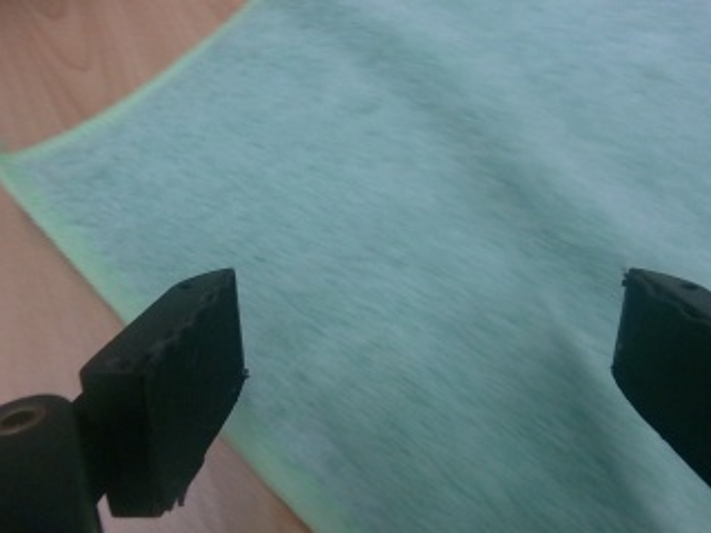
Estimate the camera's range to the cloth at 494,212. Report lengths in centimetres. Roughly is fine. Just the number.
14
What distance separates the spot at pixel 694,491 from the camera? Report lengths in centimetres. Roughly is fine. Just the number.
10
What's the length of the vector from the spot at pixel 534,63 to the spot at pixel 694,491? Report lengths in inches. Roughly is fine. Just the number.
5
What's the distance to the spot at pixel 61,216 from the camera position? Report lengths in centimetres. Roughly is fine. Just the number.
17
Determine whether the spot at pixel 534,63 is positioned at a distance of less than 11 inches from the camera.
yep
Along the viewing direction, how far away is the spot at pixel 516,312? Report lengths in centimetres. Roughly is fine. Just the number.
13
